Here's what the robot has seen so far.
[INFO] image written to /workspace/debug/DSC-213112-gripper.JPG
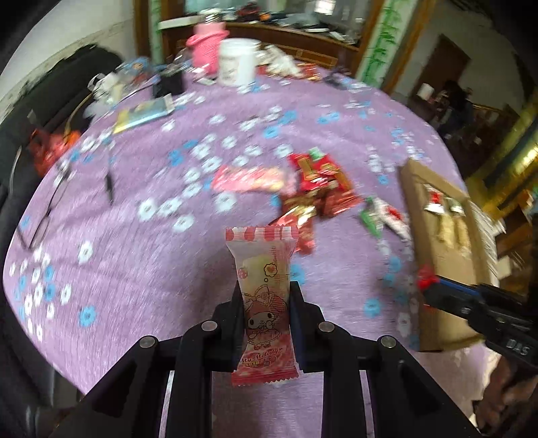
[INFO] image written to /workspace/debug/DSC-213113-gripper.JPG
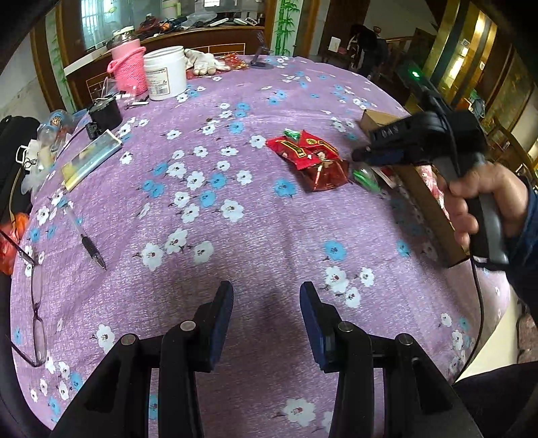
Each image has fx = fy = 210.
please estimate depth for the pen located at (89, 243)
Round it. around 0.16 metres
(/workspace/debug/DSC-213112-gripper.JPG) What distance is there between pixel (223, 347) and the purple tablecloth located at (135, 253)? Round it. around 0.16 metres
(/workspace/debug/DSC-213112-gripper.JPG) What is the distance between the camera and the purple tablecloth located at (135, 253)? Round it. around 0.18 metres
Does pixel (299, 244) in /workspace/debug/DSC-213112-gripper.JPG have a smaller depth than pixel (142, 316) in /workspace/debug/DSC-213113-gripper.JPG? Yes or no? no
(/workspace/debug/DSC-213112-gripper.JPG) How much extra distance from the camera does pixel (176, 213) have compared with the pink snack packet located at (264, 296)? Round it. around 0.11 metres
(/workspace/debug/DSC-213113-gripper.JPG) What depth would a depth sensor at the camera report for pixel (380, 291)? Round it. around 0.18 metres
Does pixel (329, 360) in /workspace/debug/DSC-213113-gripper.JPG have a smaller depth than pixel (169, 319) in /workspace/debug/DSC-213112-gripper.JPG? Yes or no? yes
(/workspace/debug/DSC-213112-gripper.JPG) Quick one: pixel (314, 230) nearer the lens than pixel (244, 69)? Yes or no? yes
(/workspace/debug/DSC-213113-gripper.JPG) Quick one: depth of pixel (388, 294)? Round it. around 0.18 metres
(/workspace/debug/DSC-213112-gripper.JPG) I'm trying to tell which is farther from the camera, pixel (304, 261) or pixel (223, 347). pixel (304, 261)
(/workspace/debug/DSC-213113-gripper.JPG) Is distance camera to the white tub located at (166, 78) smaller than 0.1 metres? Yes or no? no
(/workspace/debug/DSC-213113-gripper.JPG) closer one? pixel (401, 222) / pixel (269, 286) pixel (269, 286)
